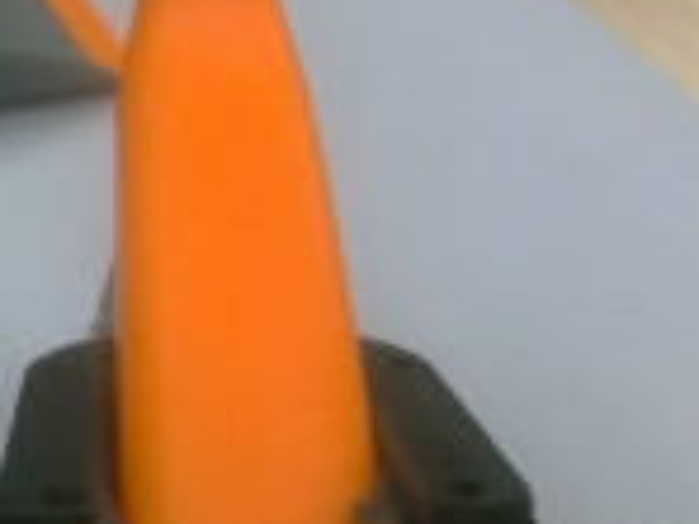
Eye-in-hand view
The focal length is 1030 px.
is pixel x=422, y=25 further away than 10 inches from cam
a) No
b) Yes
b) Yes

whether pixel x=200, y=7 is farther from the viewer than pixel x=196, y=493
a) Yes
b) No
a) Yes

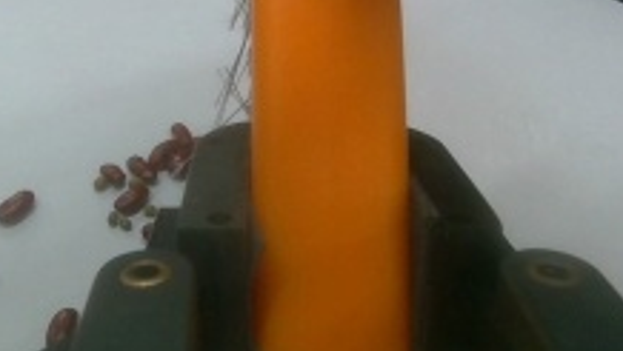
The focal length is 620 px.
is pixel x=332, y=298 further away than 2.1 inches from cam
a) Yes
b) No
a) Yes

whether pixel x=144, y=318 is farther from the viewer than pixel x=210, y=101
a) Yes
b) No
b) No

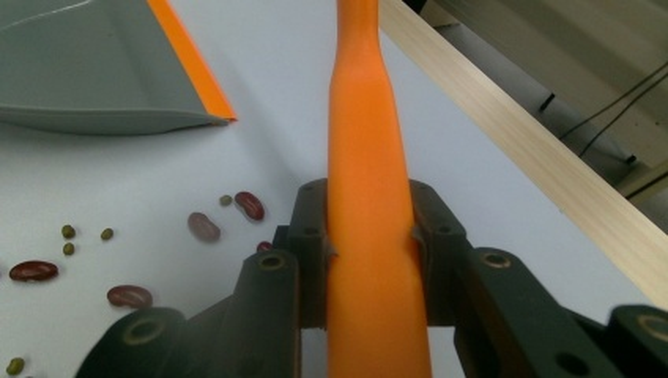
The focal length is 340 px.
is pixel x=640, y=232 further away than 20 inches from cam
a) No
b) Yes
a) No

whether pixel x=96, y=306 is farther from the viewer than pixel x=637, y=249
a) Yes
b) No
b) No

